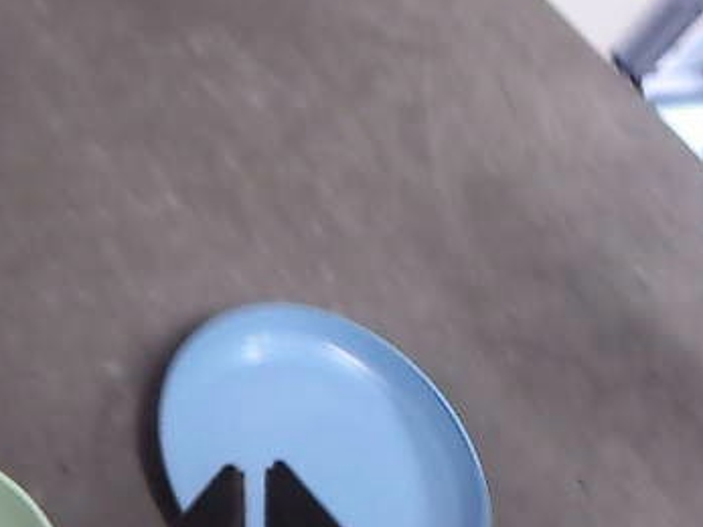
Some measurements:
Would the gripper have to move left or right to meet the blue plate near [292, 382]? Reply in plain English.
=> Right, that's it.
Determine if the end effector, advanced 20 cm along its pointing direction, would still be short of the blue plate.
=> yes
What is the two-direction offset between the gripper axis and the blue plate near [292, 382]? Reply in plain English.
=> Go 2.1 cm right and 18.6 cm down.
